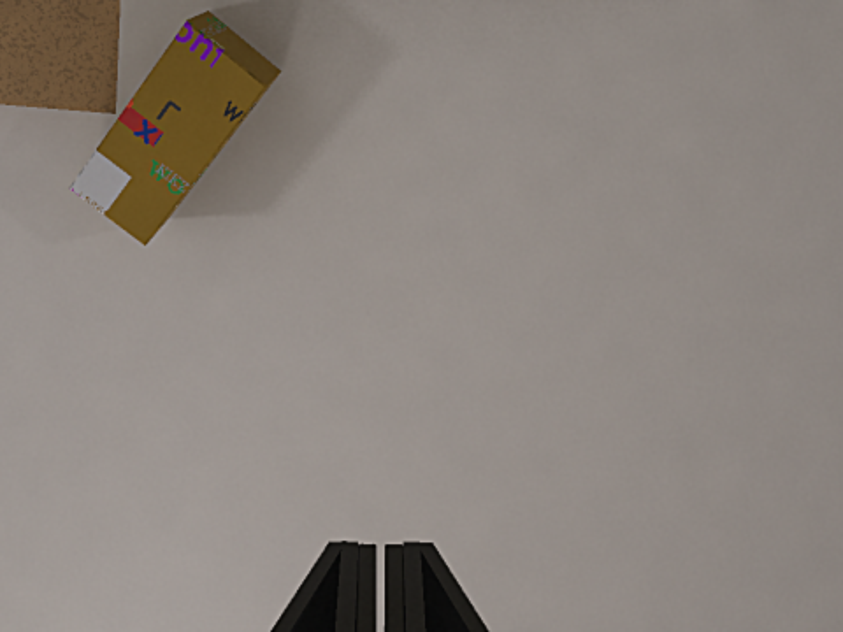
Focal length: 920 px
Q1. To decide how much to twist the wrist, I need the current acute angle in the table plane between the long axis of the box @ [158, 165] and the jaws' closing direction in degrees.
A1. 51

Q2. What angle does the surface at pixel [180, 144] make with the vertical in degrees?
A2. 90

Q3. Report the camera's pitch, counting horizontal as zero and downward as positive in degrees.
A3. 66

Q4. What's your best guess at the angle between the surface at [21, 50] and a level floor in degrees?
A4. 21

